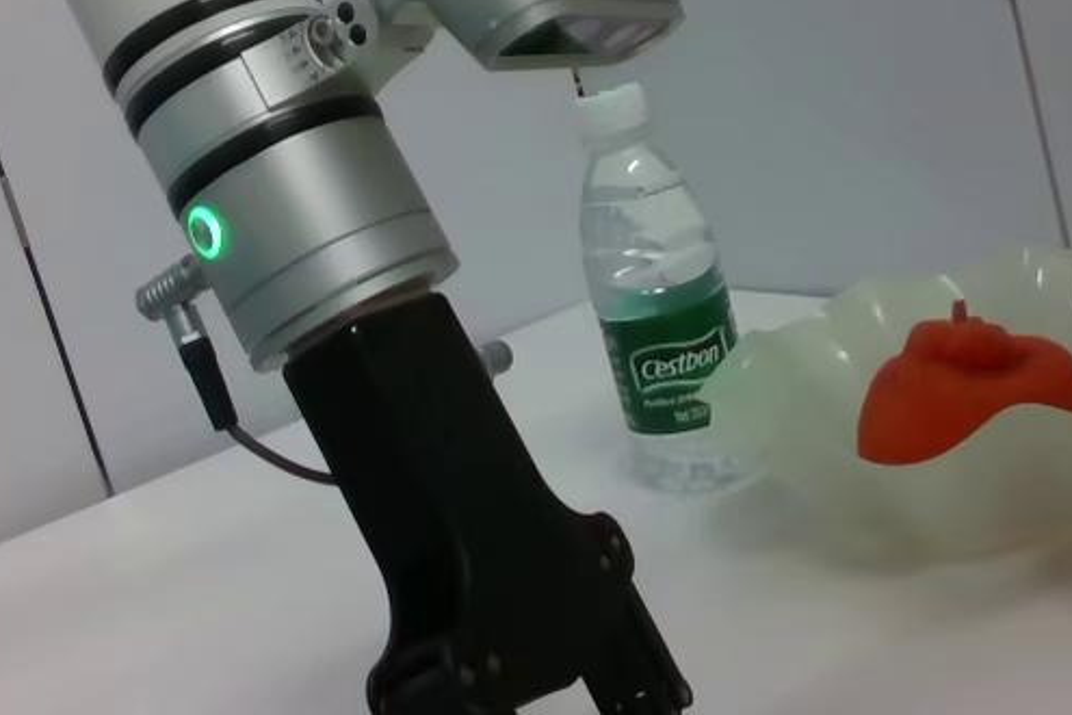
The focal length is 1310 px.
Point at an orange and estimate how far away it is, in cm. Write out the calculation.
Location: (975, 378)
Edges: (861, 400), (1066, 351)
Size in pixels = sqrt((1066 - 861)^2 + (400 - 351)^2) = 211 px
True size ≈ 7.5 cm
Depth = focal length * true size / size in pixels = 1310 * 7.5 / 211 = 46.6 cm
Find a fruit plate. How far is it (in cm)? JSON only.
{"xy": [813, 393], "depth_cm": 55.8}
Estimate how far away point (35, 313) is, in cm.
83.6
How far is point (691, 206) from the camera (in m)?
0.573
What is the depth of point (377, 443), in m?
0.308
